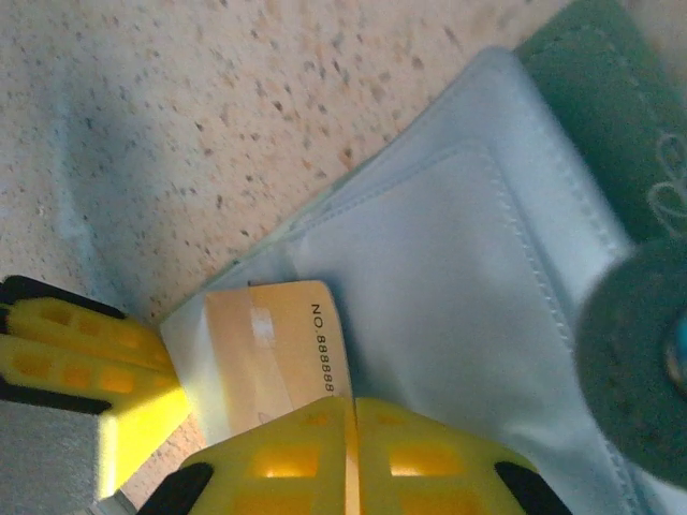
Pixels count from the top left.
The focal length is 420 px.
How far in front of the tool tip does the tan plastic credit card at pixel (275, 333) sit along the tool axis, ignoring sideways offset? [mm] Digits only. 21
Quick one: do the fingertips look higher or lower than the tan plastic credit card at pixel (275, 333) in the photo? lower
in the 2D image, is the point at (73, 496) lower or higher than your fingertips lower
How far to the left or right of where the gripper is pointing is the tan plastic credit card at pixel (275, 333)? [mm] left by 19
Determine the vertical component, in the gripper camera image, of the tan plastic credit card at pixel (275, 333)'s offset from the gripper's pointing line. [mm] up by 8
